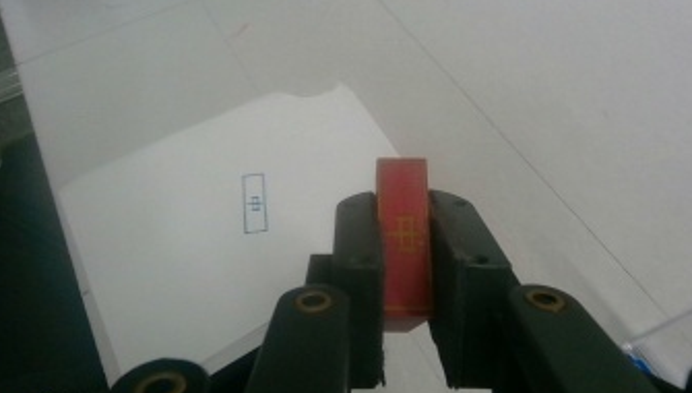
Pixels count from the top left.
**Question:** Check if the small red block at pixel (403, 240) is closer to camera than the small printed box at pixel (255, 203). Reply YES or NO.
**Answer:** YES

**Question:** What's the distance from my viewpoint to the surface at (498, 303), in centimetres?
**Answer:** roughly 7.4 centimeters

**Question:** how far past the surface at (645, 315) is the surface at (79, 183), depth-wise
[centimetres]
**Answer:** roughly 3.9 centimeters

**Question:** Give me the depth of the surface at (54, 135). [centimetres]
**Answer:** roughly 22.6 centimeters

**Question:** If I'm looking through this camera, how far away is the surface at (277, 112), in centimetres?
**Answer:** roughly 22.7 centimeters

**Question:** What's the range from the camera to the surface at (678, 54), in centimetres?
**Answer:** roughly 24.0 centimeters

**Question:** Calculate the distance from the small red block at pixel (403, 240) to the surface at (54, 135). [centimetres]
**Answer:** roughly 20.9 centimeters

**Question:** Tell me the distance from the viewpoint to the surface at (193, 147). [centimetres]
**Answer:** roughly 21.8 centimeters

